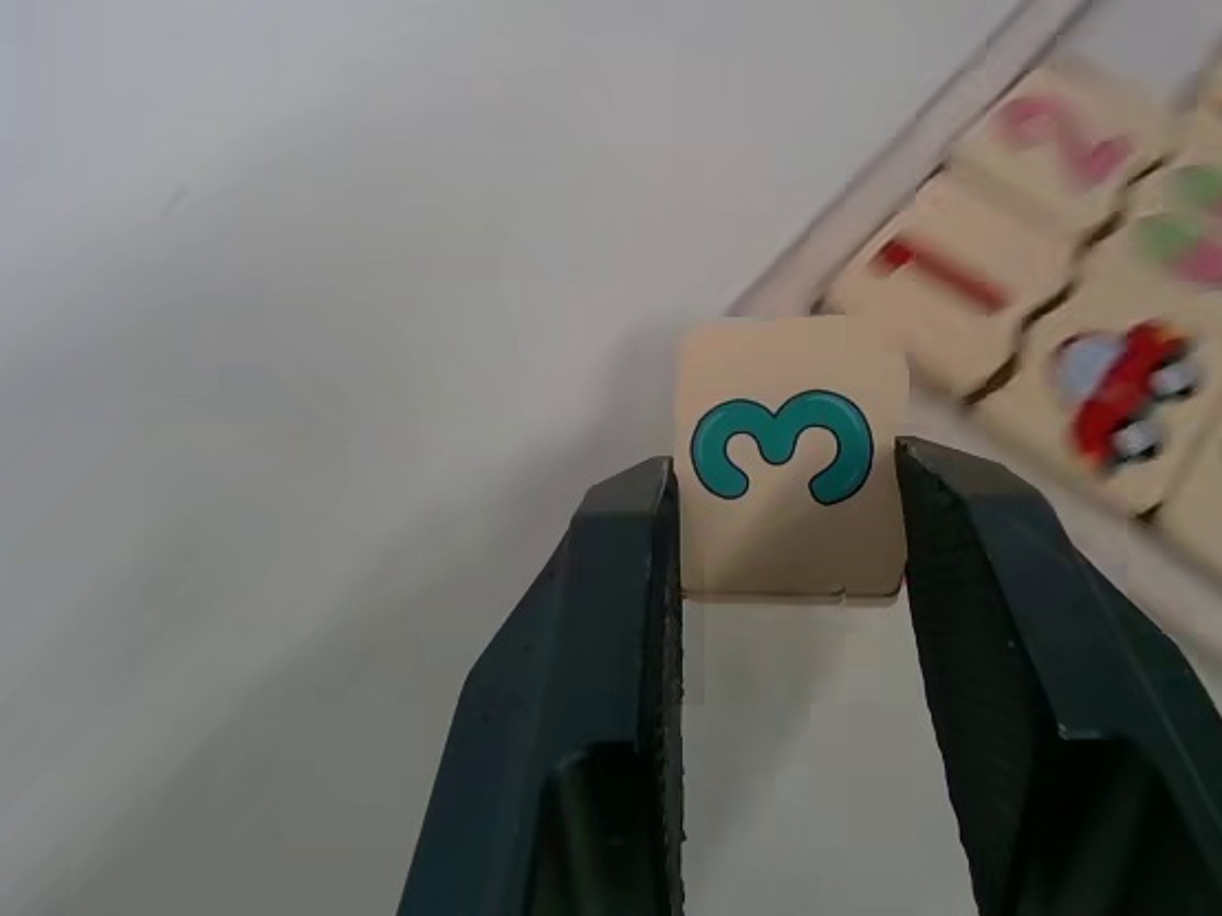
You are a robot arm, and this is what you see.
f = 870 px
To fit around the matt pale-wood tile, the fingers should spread 2.4 cm.
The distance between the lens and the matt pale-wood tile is 9.6 cm.
